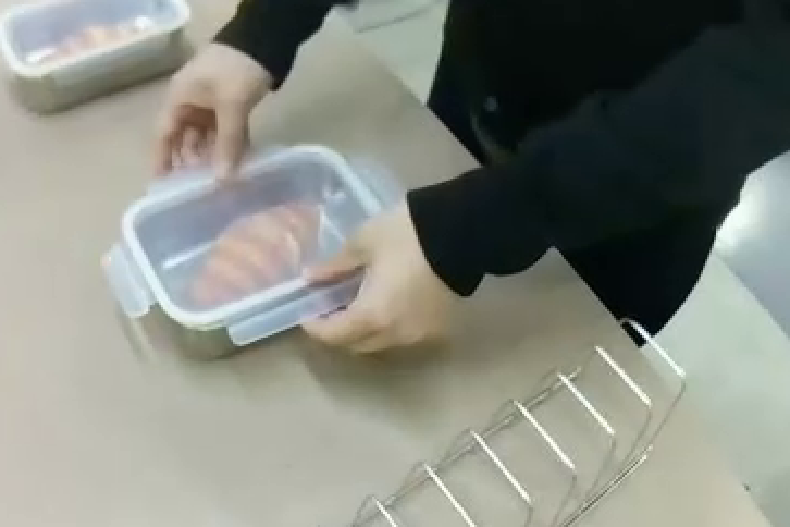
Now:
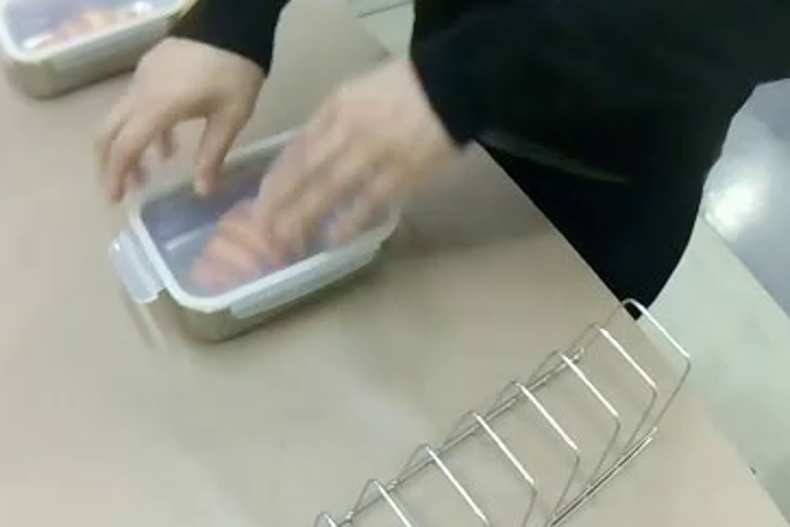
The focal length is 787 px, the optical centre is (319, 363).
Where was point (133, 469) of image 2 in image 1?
[133, 483]
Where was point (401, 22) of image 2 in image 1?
[404, 41]
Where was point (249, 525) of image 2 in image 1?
out of view
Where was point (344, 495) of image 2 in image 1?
[343, 511]
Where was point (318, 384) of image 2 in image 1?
[317, 400]
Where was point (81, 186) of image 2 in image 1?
[82, 201]
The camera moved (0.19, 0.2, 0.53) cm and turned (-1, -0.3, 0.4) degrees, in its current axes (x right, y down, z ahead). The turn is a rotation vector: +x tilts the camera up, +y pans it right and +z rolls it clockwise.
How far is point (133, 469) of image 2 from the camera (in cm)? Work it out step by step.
Match in image 1: (133, 483)
Lens distortion: small
Without the rotation = (133, 483) rotated by (1, 0.3, -0.4) degrees = (139, 470)
Shift in x = 139 - 133 = 6 px, too small to triangulate
Depth ≈ 53.9 cm
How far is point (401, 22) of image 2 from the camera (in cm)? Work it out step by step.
Match in image 1: (404, 41)
Lens distortion: too large to triangulate
Depth ≈ 228.0 cm
